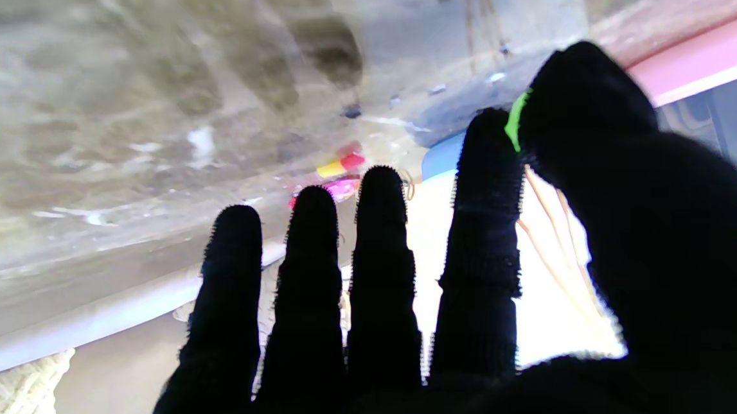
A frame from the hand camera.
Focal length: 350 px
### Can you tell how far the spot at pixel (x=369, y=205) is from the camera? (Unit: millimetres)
It's about 119 millimetres away.

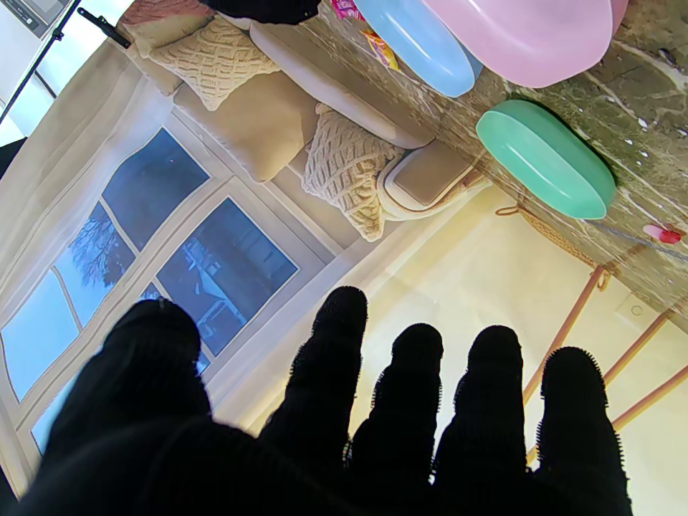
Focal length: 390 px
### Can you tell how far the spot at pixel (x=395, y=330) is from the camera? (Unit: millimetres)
It's about 572 millimetres away.

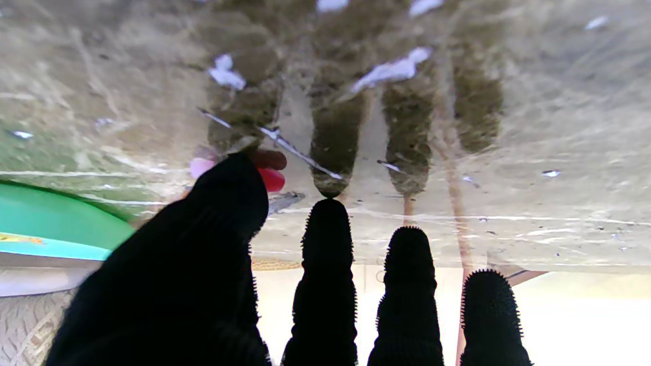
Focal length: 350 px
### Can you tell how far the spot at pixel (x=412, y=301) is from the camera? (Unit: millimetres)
It's about 122 millimetres away.

